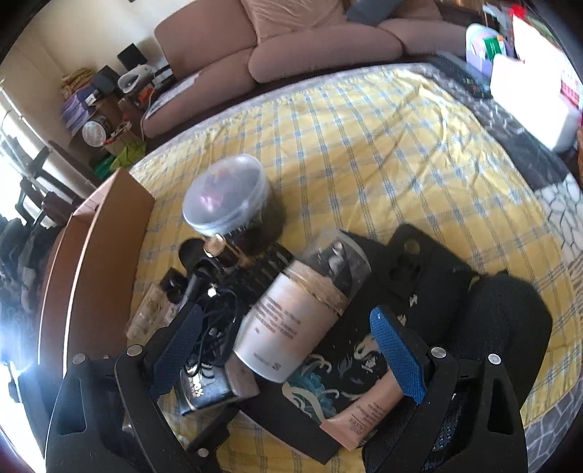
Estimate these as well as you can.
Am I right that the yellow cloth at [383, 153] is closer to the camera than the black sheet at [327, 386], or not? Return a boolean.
False

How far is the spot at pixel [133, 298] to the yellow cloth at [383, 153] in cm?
Approx. 36.2 cm

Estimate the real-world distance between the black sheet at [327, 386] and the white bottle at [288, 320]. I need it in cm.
Approx. 5.6 cm

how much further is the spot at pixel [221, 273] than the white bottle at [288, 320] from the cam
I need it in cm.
Approx. 6.7 cm

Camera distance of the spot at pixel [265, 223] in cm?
Approx. 19.6 cm

